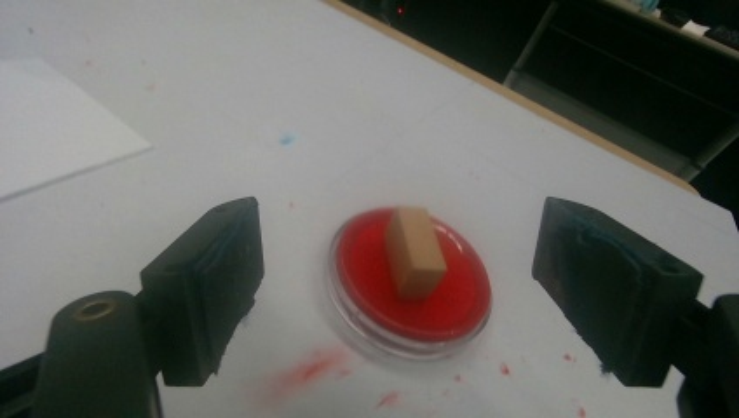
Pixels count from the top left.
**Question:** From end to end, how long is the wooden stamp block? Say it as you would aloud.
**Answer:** four centimetres

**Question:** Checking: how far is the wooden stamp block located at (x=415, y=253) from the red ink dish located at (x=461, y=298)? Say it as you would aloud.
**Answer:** four centimetres

